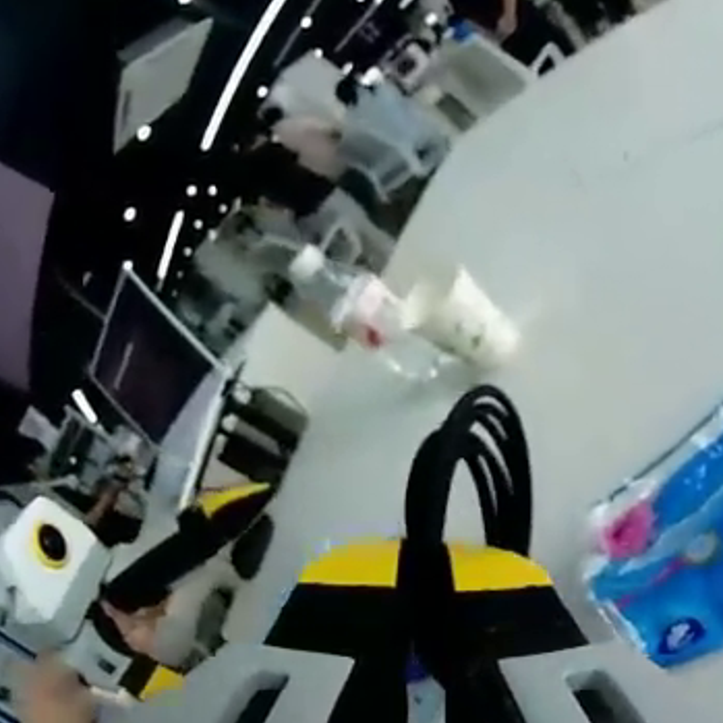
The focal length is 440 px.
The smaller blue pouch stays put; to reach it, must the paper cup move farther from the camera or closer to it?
closer
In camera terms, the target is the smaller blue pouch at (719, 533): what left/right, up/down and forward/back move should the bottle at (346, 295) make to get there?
right by 188 millimeters; down by 123 millimeters; back by 249 millimeters
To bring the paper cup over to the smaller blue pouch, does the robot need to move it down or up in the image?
down
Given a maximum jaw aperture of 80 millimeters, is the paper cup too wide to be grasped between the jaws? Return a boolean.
false
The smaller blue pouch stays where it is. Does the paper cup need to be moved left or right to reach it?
right
